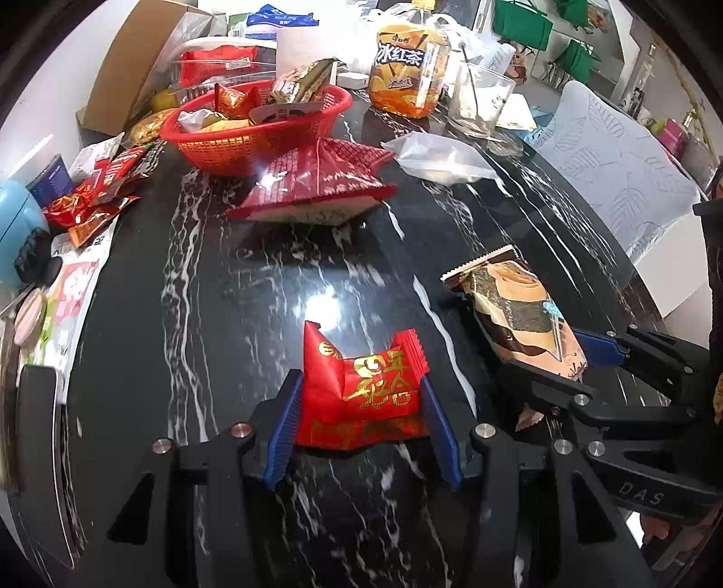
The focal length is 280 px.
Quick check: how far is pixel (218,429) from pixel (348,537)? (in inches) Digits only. 3.1
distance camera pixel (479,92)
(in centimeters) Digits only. 27.9
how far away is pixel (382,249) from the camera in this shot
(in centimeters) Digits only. 17.8
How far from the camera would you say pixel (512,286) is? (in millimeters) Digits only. 140
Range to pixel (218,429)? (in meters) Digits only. 0.109
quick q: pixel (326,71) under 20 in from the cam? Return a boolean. true
